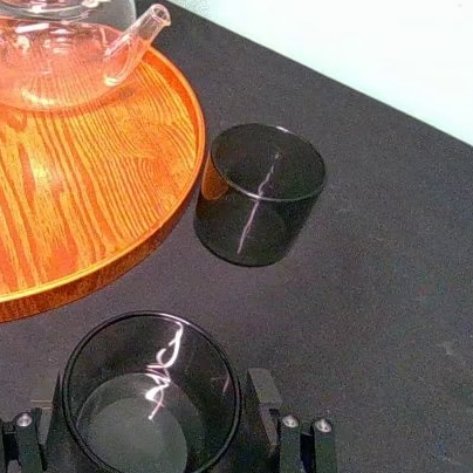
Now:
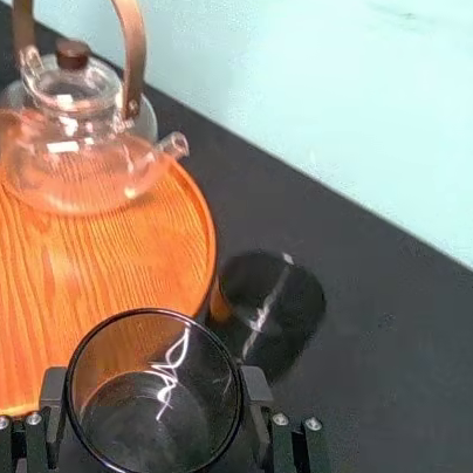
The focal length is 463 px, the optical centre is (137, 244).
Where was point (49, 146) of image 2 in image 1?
[17, 30]
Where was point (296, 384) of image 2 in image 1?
[296, 264]
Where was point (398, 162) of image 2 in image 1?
[396, 37]
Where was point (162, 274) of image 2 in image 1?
[149, 165]
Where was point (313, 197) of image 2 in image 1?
[305, 85]
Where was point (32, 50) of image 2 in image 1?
out of view
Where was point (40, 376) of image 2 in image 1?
[25, 269]
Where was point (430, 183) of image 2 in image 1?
[430, 57]
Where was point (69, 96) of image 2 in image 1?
out of view
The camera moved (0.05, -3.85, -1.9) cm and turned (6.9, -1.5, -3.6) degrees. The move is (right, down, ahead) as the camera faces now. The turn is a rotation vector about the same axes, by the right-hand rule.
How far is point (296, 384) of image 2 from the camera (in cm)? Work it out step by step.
In image 1: (296, 264)
Lens distortion: small
Without the rotation = (296, 264) rotated by (-6.9, 1.5, 3.6) degrees = (309, 331)
Parallax in y = 331 − 384 = -53 px
Pixels from centre = 331 − 244 = 87 px
Depth = (focal length × move down − pixels from centre × move ahead) / parallax = (463 × (-3.85) − 87 × (-1.9)) / (-53) = (-1782.55 − (-165.3)) / (-53) = -1617.25 / (-53) = 30.5 cm
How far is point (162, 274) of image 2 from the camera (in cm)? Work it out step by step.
In image 1: (149, 165)
Lens distortion: small
Without the rotation = (149, 165) rotated by (-6.9, 1.5, 3.6) degrees = (164, 223)
Parallax in y = 223 − 274 = -51 px
Pixels from centre = 223 − 244 = -21 px
Depth = (focal length × move down − pixels from centre × move ahead) / parallax = (463 × (-3.85) − (-21) × (-1.9)) / (-51) = (-1782.55 − 39.9) / (-51) = -1822.45 / (-51) = 35.7 cm
